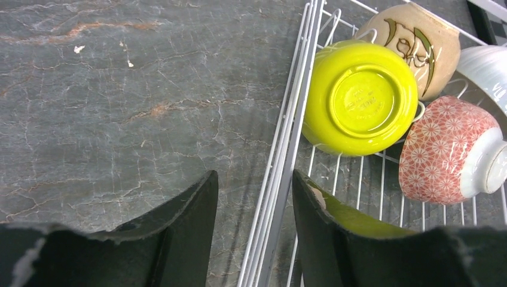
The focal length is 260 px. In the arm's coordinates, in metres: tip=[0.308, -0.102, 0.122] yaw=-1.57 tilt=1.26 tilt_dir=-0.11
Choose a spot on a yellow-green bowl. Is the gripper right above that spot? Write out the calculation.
Yellow-green bowl: at (362, 98)
Where the gripper would land: (220, 202)
Gap right in the picture ≈ 0.093 m
Gap up in the picture ≈ 0.071 m
Picture right, in the arm's axes = (cos(yaw), sin(yaw)) = (cos(-1.57), sin(-1.57)) = (0.001, -1.000)
Picture up, in the arm's axes = (-sin(yaw), cos(yaw)) = (1.000, 0.001)
Move = gap right × picture right + gap up × picture up = 0.093 × (0.001, -1.000) + 0.071 × (1.000, 0.001) = (0.071, -0.093) m
Goal = tip + move = (0.308, -0.102) + (0.071, -0.093) = (0.379, -0.195) m
Distance to move = √(0.071² + (-0.093)²) = 0.117 m
Lined up (within 0.02 m)? 0.117 ≥ 0.02, so no
